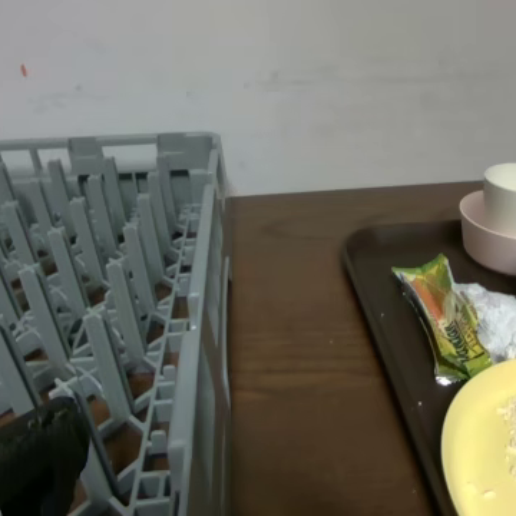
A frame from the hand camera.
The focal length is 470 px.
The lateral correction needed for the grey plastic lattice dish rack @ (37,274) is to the left.
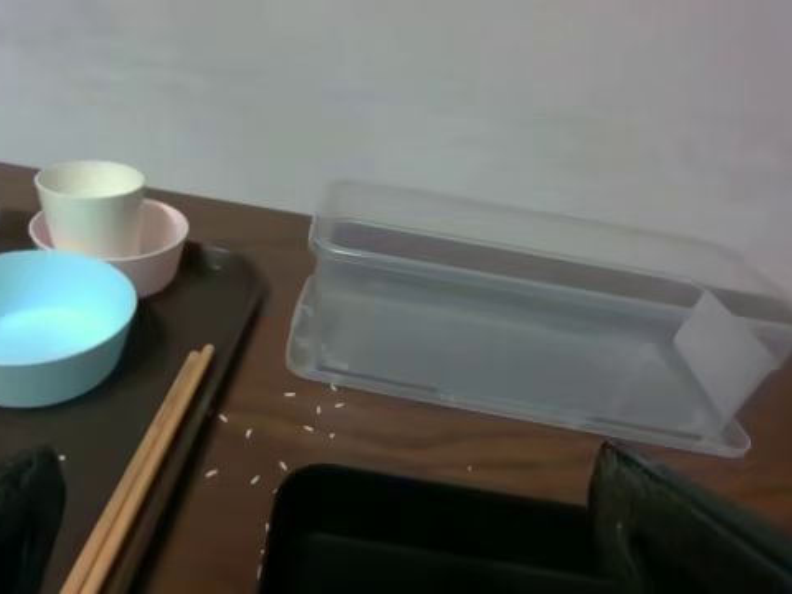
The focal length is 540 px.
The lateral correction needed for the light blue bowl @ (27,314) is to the left.
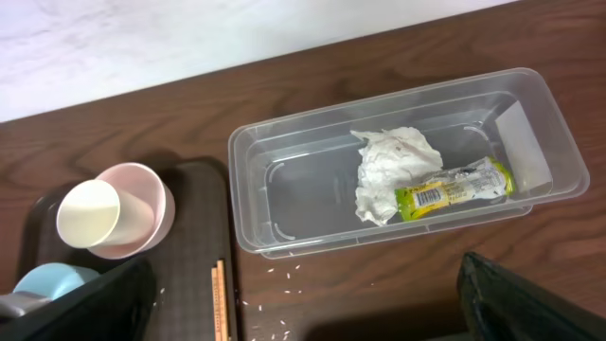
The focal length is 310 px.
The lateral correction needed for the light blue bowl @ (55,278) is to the left.
